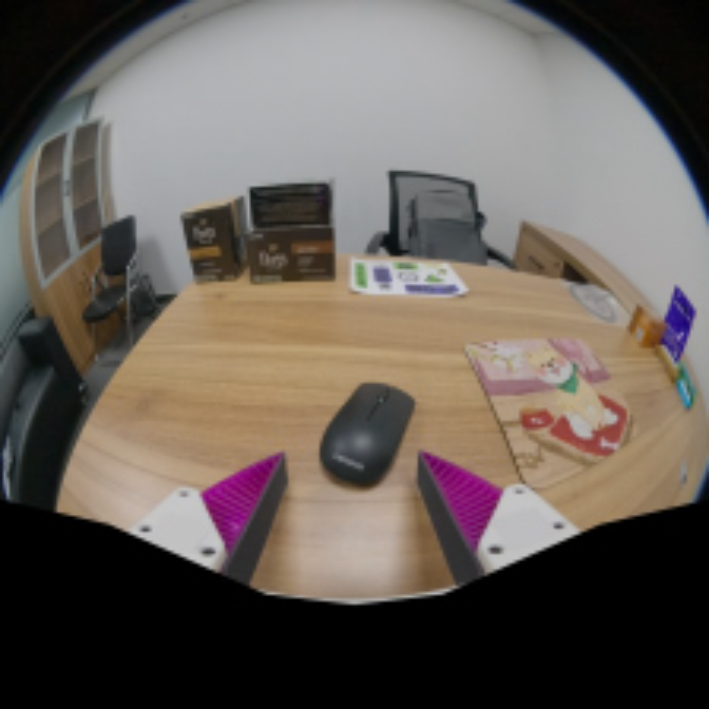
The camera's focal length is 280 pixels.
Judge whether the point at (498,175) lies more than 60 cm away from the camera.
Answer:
yes
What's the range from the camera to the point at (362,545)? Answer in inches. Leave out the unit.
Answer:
6.5
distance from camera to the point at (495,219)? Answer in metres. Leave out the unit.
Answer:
1.402
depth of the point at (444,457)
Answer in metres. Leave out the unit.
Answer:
0.222
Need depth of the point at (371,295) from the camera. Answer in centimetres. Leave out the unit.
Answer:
42.3
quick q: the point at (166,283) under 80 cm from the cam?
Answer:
no
